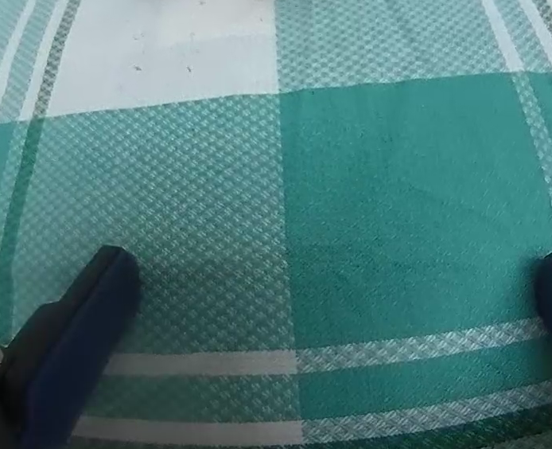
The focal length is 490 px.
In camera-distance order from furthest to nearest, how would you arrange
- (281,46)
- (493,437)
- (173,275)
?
(281,46) → (173,275) → (493,437)

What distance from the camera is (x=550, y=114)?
0.125 m

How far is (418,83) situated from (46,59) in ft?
0.420

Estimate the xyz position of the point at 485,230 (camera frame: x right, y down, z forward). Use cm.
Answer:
(5.2, 0.3, 11.5)

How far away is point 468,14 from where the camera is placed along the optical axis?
5.56 inches

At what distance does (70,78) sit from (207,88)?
0.051 m

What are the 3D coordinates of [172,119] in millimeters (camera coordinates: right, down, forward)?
(-30, -30, 139)

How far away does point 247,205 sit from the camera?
0.125 metres

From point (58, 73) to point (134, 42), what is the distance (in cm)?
2.9

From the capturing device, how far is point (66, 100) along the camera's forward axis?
147mm

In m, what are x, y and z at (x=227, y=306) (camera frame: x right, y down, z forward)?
(-0.012, 0.020, 0.116)

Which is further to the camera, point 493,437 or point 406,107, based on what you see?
point 406,107

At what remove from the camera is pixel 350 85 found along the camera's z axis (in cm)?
13.6

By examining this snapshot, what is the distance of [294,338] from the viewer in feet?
0.365

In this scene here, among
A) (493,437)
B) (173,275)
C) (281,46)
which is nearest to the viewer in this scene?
(493,437)

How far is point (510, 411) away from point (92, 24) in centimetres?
17.7

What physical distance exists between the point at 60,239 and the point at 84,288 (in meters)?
0.037

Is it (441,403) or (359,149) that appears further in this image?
(359,149)

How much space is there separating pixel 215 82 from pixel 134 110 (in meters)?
0.026

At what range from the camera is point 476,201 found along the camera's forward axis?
11.8 centimetres

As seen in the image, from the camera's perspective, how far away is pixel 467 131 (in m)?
0.125

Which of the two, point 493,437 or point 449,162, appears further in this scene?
point 449,162

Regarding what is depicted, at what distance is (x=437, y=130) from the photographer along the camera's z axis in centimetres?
12.7
